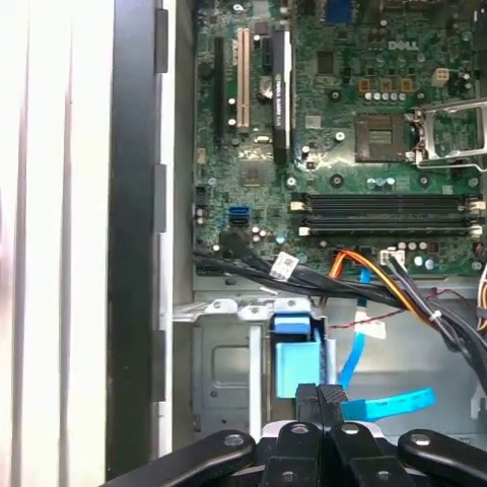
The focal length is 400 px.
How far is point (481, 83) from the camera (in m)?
0.348
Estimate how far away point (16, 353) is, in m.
0.344
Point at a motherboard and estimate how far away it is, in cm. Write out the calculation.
Pixel: (365, 152)
Opposite edges: (197, 138), (481, 138)
Span in pixels = 481 - 197 = 284 px
Physical span ≈ 24.0 cm
Distance = focal length × physical span / span in pixels = 400 × 24.0 / 284 = 33.8 cm
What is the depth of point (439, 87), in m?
0.349
